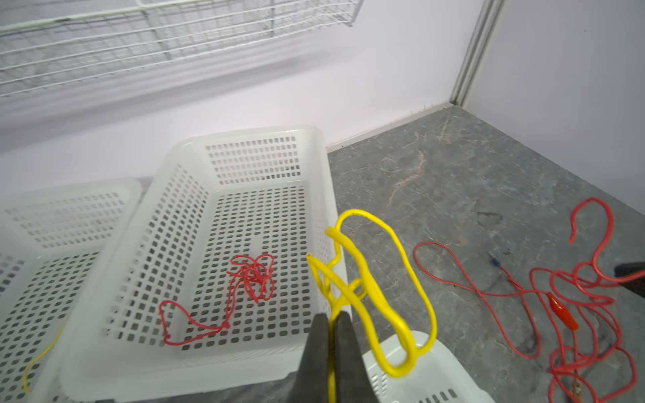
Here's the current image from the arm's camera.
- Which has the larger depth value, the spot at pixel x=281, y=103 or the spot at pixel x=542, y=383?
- the spot at pixel x=281, y=103
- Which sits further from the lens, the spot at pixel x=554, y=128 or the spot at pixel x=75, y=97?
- the spot at pixel x=554, y=128
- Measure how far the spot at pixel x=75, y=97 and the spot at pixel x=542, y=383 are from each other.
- 68.4 cm
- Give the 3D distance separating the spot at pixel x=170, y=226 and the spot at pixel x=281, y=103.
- 28.7 cm
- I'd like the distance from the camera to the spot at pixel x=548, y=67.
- 48.1 cm
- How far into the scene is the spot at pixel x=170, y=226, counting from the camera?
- 34.0 cm
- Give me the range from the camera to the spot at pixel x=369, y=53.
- 47.5 cm
